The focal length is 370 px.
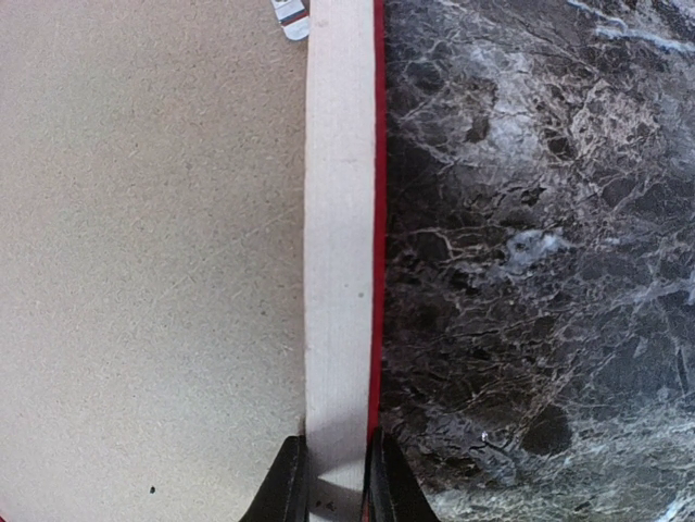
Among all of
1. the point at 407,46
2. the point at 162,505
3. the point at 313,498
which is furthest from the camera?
the point at 162,505

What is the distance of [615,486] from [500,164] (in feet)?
0.365

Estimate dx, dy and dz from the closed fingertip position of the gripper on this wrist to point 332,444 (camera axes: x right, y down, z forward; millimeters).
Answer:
(-2, -8, -11)

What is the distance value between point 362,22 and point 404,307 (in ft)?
0.238

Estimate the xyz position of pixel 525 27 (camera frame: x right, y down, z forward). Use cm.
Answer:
(5.3, -6.6, 8.2)

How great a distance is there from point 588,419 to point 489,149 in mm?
83

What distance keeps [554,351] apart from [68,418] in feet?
0.589

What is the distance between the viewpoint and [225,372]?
10.2cm

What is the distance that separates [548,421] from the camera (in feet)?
0.291

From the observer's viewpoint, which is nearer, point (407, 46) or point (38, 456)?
point (407, 46)

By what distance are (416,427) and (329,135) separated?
0.082 metres

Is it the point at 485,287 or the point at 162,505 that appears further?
the point at 162,505

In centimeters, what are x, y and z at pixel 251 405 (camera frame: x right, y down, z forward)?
(-2.5, 4.2, 10.1)

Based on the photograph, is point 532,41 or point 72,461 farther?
point 72,461

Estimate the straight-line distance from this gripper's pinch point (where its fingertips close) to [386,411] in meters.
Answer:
0.017

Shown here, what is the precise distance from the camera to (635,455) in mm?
81

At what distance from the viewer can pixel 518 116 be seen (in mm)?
86

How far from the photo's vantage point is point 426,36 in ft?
0.293

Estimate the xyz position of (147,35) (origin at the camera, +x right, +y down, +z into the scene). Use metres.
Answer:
(-0.065, -0.076, 0.098)

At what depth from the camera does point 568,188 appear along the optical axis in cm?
8.4

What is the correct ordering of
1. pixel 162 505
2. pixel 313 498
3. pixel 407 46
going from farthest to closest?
1. pixel 162 505
2. pixel 407 46
3. pixel 313 498

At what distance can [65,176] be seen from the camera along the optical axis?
0.109m

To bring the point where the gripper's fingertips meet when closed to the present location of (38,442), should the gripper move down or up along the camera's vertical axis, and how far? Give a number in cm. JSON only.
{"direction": "down", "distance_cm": 3.7}

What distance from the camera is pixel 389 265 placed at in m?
0.097

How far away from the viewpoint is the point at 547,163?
0.085 metres

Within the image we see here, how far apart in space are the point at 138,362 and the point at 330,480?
0.071m

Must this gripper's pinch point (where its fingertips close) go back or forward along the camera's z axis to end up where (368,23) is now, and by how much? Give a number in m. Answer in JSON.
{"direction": "back", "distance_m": 0.018}
